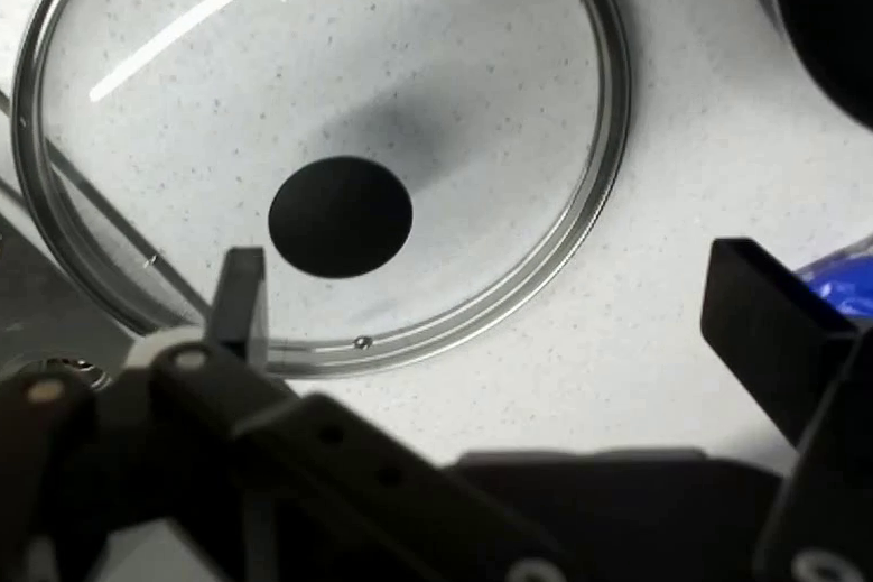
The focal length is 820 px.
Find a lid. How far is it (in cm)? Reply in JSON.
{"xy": [322, 82], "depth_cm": 36.9}
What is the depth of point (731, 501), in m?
0.087
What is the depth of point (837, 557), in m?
0.071
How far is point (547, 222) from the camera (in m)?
0.423
